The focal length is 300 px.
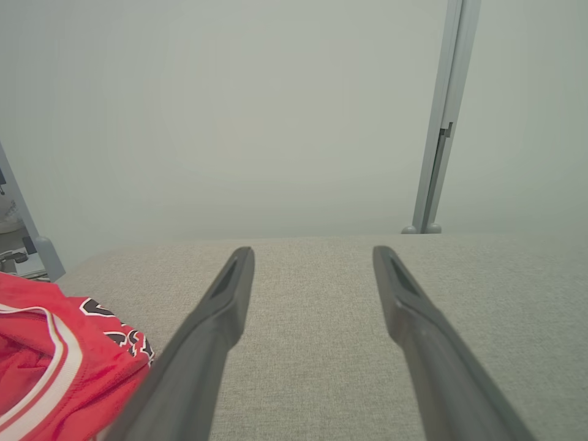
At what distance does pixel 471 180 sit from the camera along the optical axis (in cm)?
73.3

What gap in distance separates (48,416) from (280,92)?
2.040 feet

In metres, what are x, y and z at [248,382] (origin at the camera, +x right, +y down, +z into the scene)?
(-0.036, 0.132, 0.240)

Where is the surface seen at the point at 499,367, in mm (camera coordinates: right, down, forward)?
(173, 125, 231)

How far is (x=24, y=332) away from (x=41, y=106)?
64.3cm

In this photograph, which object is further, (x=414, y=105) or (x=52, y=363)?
(x=414, y=105)

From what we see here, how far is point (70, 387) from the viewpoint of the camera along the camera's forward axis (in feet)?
0.679

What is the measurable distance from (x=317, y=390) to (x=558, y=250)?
0.425 meters

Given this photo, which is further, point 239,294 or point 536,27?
point 536,27

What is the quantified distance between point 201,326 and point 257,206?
2.281 ft

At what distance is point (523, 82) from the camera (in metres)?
0.630

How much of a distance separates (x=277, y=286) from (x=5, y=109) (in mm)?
744

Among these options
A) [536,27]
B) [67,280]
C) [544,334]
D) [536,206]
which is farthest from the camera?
[536,206]

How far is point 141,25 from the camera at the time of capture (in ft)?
1.980

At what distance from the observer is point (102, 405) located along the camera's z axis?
0.202 metres

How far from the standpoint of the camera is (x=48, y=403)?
0.197 meters

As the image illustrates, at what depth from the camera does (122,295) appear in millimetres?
363

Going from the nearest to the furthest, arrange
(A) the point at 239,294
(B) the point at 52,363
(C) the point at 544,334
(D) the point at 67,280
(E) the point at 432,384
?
(E) the point at 432,384
(A) the point at 239,294
(B) the point at 52,363
(C) the point at 544,334
(D) the point at 67,280

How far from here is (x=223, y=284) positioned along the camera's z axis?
89 millimetres

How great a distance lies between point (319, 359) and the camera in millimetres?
255

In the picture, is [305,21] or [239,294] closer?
[239,294]

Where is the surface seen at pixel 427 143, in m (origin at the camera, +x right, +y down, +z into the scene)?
(0.316, -0.182, 0.692)

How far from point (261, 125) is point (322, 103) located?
0.465 feet
